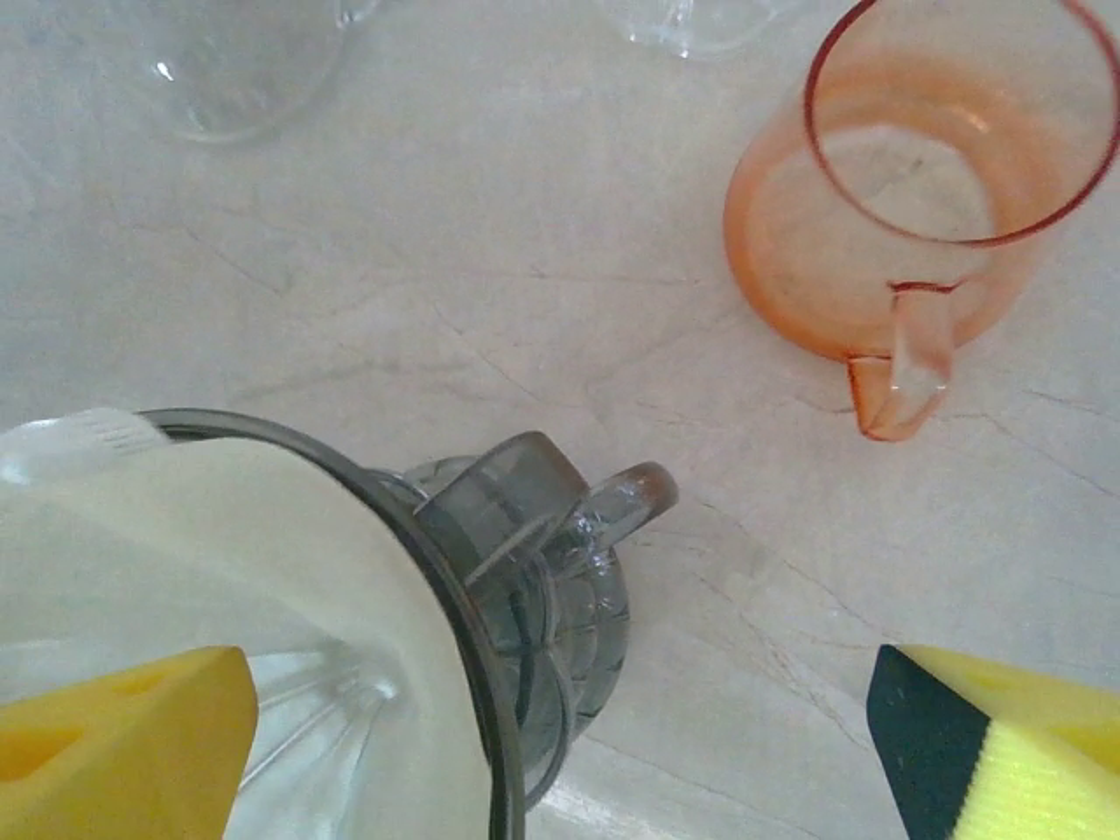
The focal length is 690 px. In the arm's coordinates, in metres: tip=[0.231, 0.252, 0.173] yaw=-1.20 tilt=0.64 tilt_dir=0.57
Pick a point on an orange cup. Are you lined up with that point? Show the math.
Orange cup: at (910, 195)
Spot straight below the gripper: (627, 591)
Gap right in the image ≈ 0.109 m
Gap up in the image ≈ 0.142 m
Image right, in the arm's axes = (cos(yaw), sin(yaw)) = (cos(-1.20), sin(-1.20)) = (0.362, -0.932)
Image up, in the arm's axes = (-sin(yaw), cos(yaw)) = (0.932, 0.362)
Move = gap right · image right + gap up · image up = 0.109 · (0.362, -0.932) + 0.142 · (0.932, 0.362) = (0.172, -0.050) m
Target = tip + move = (0.231, 0.252) + (0.172, -0.050) = (0.403, 0.202) m
Length of the move = √(0.172² + (-0.050)²) = 0.179 m
Lined up (within 0.02 m)? 0.179 ≥ 0.02, so no
